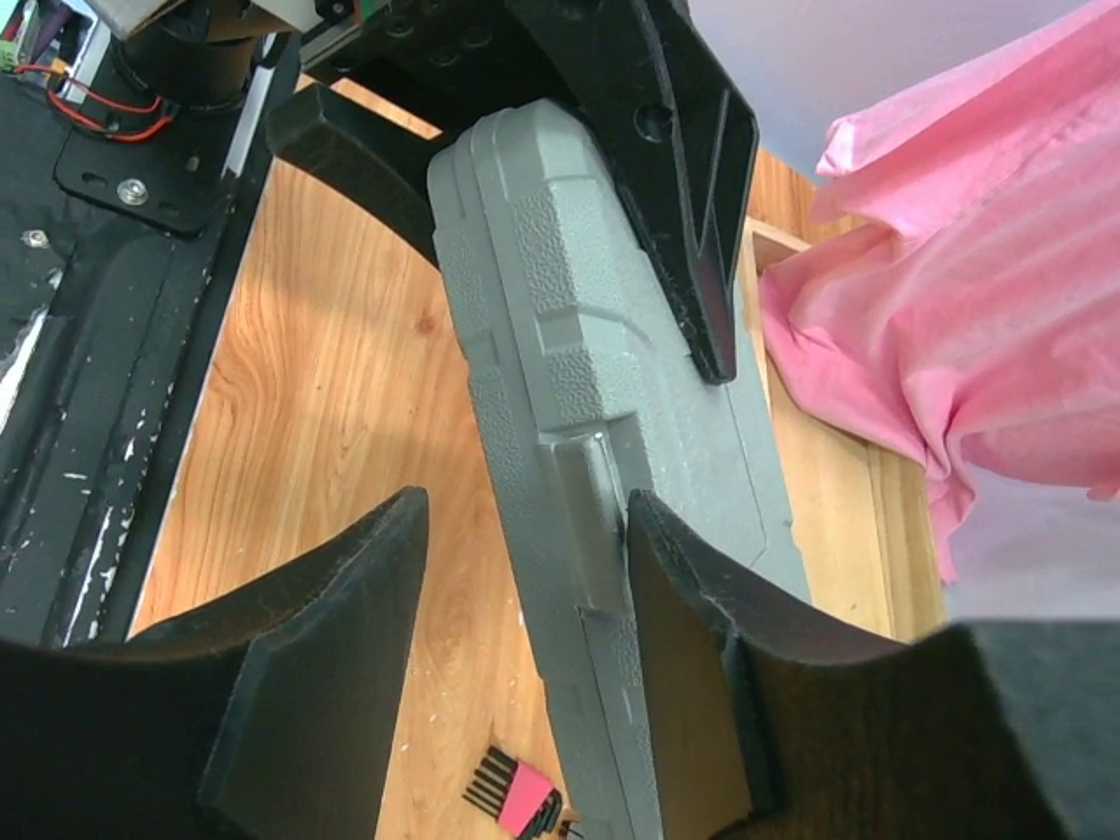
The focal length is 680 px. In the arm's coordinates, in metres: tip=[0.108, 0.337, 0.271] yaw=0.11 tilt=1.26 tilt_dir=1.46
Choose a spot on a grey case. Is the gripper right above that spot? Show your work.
Grey case: at (597, 410)
Where the gripper would land: (254, 583)
Offset right in the image ≈ 0.011 m
Offset up in the image ≈ 0.021 m
Image right, in the arm's axes = (cos(yaw), sin(yaw)) = (cos(0.11), sin(0.11)) = (0.994, 0.110)
Image up, in the arm's axes = (-sin(yaw), cos(yaw)) = (-0.110, 0.994)
Move = offset right × image right + offset up × image up = 0.011 × (0.994, 0.110) + 0.021 × (-0.110, 0.994) = (0.009, 0.022) m
New position = tip + move = (0.108, 0.337) + (0.009, 0.022) = (0.117, 0.359) m
Distance to move = √(0.009² + 0.022²) = 0.024 m
Lined up (within 0.02 m)? 0.024 ≥ 0.02, so no
